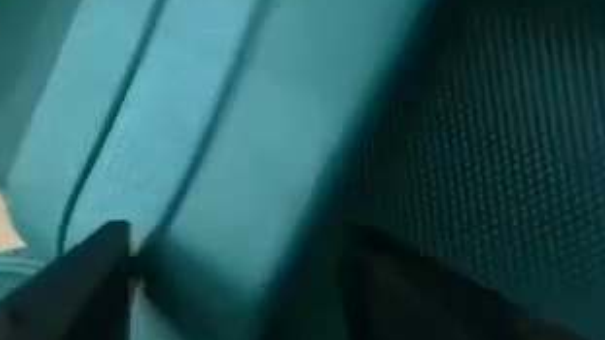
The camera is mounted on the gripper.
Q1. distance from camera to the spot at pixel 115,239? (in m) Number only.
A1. 0.093

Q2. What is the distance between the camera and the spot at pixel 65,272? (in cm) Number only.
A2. 7.8

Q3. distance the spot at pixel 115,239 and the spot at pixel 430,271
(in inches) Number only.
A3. 1.8

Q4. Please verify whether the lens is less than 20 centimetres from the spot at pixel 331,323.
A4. Yes.

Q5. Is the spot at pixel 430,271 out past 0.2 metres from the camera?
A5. No.

